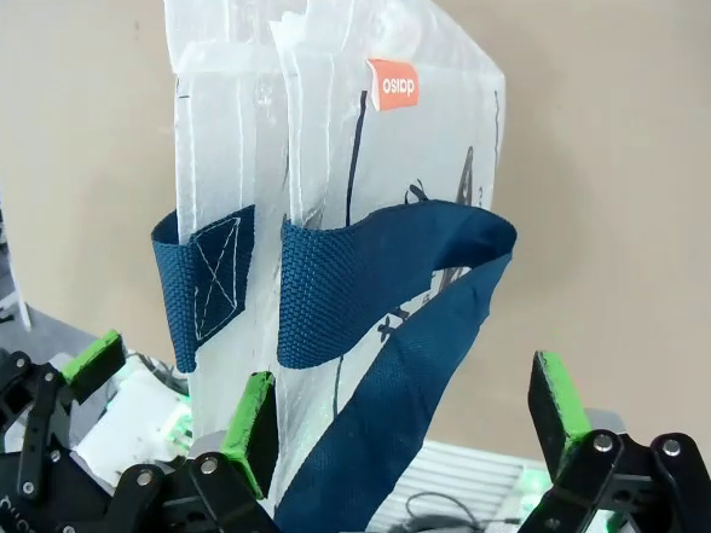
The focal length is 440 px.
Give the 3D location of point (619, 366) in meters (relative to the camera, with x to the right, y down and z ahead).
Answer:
(0.280, 0.106, 0.399)

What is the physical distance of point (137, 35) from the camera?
0.373 metres

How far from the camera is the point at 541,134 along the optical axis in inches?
13.09

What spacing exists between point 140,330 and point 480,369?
0.434 metres

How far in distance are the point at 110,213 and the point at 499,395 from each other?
1.635 ft

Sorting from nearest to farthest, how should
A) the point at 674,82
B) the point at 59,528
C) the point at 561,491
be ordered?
the point at 561,491 < the point at 59,528 < the point at 674,82

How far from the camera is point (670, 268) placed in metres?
0.345

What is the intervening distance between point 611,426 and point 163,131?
0.450 metres

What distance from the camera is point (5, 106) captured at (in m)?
0.447

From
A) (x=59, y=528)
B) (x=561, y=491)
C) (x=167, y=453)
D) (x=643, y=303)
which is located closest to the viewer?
(x=561, y=491)

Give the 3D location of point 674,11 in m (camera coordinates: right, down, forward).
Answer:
(0.269, -0.217, 0.254)

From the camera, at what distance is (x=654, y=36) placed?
0.270 m

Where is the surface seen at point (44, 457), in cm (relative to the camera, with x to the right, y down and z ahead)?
(-11.4, 6.9, 12.0)

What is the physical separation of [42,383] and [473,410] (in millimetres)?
431

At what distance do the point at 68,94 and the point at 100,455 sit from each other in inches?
24.25

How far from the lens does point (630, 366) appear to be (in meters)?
0.396

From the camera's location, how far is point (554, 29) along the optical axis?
294 mm

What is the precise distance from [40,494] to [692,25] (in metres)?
0.510

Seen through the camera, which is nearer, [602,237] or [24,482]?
[24,482]

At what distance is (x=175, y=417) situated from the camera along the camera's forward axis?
30.96 inches

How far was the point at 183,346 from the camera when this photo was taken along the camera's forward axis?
10.9cm

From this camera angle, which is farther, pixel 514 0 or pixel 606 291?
pixel 606 291

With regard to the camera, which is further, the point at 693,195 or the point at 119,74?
the point at 119,74
